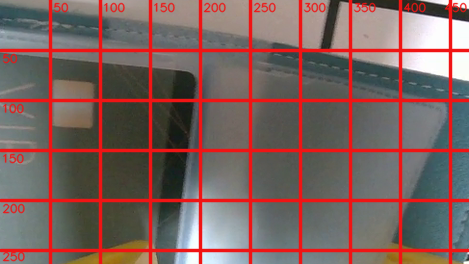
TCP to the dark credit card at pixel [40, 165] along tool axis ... 0.2 inches
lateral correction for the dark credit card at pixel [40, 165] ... left
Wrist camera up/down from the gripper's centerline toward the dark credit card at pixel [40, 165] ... up
